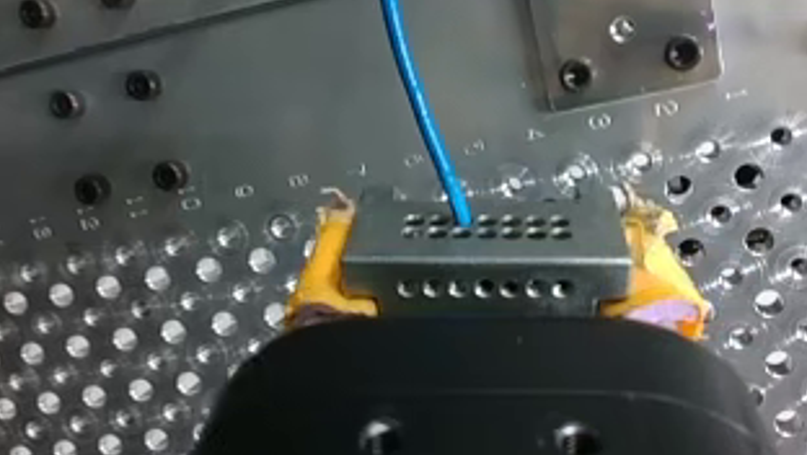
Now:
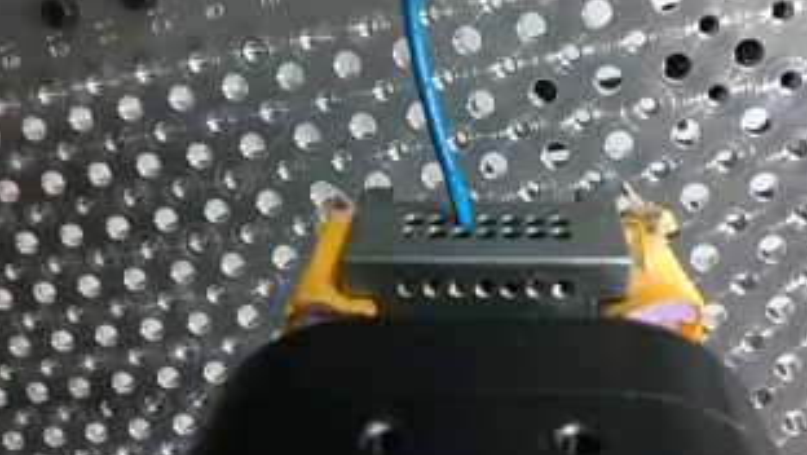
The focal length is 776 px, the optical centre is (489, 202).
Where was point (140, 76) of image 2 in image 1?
[169, 249]
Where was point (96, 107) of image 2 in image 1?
[124, 277]
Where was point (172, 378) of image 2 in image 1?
out of view
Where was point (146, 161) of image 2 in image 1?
[171, 328]
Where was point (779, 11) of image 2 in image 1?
[788, 203]
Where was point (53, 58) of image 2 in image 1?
[83, 230]
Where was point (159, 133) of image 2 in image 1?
[185, 302]
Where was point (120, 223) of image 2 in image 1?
[143, 385]
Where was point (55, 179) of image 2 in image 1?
[80, 343]
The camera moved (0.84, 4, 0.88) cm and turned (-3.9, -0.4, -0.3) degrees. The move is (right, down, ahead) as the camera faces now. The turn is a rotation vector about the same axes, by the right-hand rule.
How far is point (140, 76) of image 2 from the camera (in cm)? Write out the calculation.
In image 1: (169, 249)
Lens distortion: small
Without the rotation = (169, 249) rotated by (3.9, 0.4, 0.3) degrees = (176, 194)
Parallax in y = 194 - 76 = 118 px
Pixels from centre = 194 - 202 = -8 px
Depth = (focal length * move down - pixels from centre * move ahead) / parallax = (776 * 4 - (-8) * 0.88) / 118 = (3104 - (-7.04)) / 118 = 3111.04 / 118 = 26.4 cm
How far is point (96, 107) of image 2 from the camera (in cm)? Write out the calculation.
In image 1: (124, 277)
Lens distortion: small
Without the rotation = (124, 277) rotated by (3.9, 0.4, 0.3) degrees = (132, 222)
Parallax in y = 222 - 107 = 115 px
Pixels from centre = 222 - 202 = 20 px
Depth = (focal length * move down - pixels from centre * move ahead) / parallax = (776 * 4 - 20 * 0.88) / 115 = (3104 - 17.6) / 115 = 3086.4 / 115 = 26.8 cm
